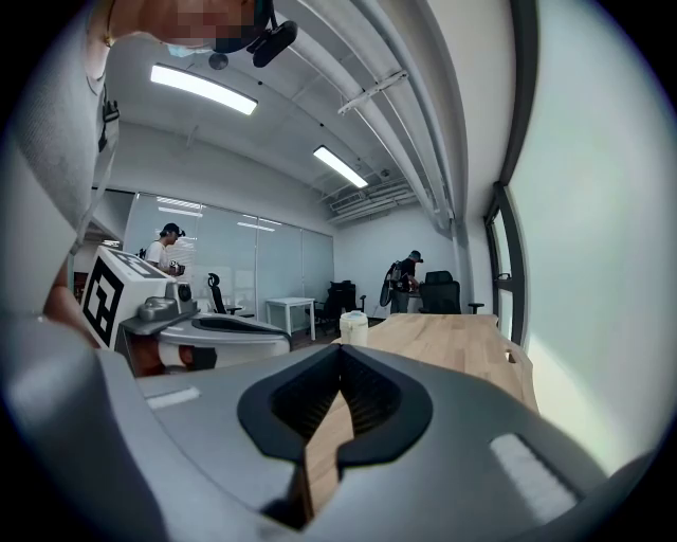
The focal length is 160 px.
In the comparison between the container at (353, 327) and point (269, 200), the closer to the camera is the container at (353, 327).
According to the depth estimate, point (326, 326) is 3.5 metres from the camera.
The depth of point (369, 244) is 4.0 metres.
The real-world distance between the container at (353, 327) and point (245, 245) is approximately 2.9 metres.
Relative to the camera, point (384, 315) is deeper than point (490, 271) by 2.0 metres.
